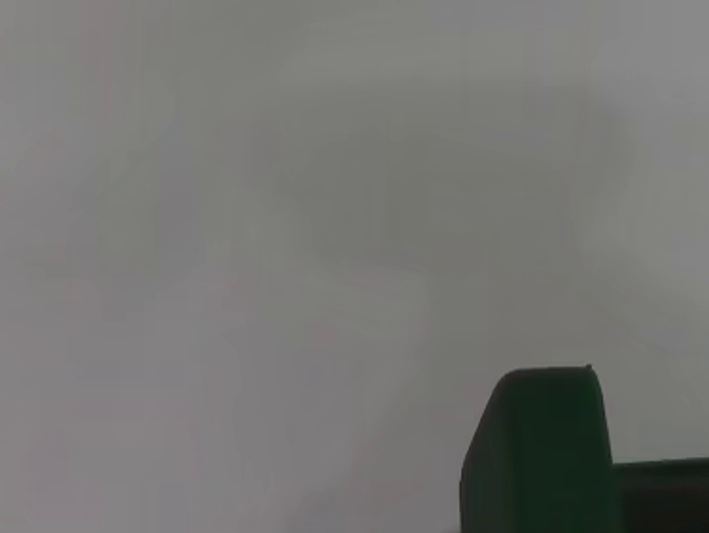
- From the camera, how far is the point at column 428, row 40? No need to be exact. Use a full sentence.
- Relative to the camera, the point at column 428, row 40 sits at a depth of 36 cm.
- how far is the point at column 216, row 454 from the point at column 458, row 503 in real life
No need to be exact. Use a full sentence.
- A string stretched from the point at column 458, row 503 to the point at column 216, row 454 would measure 7 cm.
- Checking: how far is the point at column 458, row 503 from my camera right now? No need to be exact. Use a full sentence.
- The distance from the camera to the point at column 458, row 503 is 30 cm.
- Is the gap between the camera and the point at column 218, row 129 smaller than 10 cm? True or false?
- False
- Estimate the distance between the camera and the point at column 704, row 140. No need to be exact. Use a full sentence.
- The camera is separated from the point at column 704, row 140 by 32 cm.
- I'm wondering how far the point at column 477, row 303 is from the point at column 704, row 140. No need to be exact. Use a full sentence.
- The straight-line distance between the point at column 704, row 140 and the point at column 477, row 303 is 8 cm.
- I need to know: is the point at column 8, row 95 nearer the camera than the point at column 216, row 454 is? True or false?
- False
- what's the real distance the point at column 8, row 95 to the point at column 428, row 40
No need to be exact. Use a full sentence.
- distance from the point at column 8, row 95 to the point at column 428, row 40 is roughly 15 cm
